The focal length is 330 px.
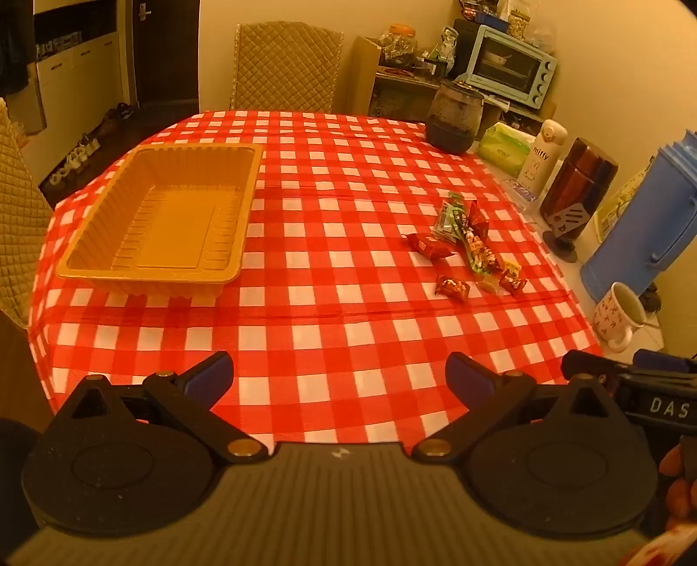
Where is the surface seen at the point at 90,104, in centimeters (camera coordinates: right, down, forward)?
(-206.8, -141.5, 182.0)

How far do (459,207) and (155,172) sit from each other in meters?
0.515

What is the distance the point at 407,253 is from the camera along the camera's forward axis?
44.3 cm

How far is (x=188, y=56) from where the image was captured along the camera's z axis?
2311 mm

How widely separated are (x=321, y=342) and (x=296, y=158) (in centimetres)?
38.2

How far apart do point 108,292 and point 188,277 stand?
0.140 m

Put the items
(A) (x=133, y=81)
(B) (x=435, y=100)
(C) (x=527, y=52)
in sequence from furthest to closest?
(A) (x=133, y=81), (C) (x=527, y=52), (B) (x=435, y=100)

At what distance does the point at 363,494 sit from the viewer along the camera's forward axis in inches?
1.94

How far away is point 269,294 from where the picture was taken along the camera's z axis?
1.183ft

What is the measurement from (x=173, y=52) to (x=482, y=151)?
3054 millimetres

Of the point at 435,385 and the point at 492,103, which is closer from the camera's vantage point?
the point at 435,385

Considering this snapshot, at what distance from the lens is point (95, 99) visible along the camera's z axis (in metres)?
1.859

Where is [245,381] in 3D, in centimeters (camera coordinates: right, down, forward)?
(-8.8, 10.1, 28.7)

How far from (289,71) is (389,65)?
1.388 feet

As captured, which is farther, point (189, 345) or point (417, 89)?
point (417, 89)

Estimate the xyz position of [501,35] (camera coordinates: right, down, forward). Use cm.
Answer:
(68.8, -101.5, 96.7)

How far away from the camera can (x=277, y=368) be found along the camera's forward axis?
301 mm

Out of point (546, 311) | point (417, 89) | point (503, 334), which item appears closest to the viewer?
point (503, 334)

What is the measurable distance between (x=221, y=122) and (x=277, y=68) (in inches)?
26.10

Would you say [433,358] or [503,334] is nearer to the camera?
[433,358]

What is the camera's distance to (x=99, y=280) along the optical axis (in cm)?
26.1

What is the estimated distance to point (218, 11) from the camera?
103.0cm

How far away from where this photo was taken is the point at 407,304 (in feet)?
1.248
